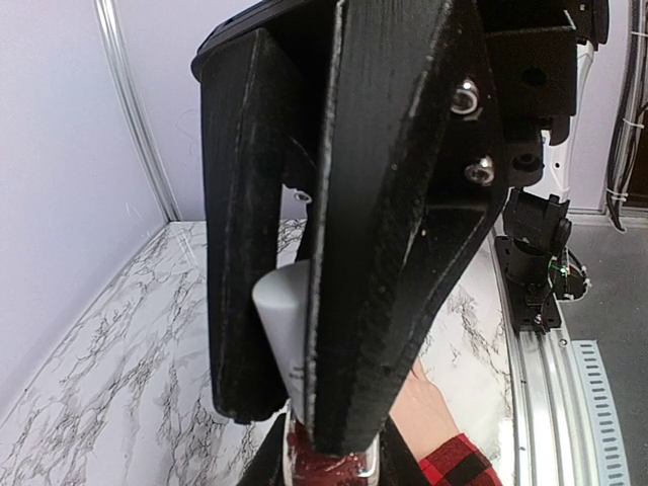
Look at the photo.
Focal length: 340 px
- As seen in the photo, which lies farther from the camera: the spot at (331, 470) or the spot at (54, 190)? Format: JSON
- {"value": "spot at (54, 190)"}
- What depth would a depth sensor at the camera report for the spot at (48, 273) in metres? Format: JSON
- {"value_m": 0.485}
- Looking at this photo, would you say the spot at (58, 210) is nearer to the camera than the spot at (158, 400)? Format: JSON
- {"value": false}
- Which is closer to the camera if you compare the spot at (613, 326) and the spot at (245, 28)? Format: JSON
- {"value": "spot at (245, 28)"}
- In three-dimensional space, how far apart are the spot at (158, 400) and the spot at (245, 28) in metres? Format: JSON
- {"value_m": 0.443}
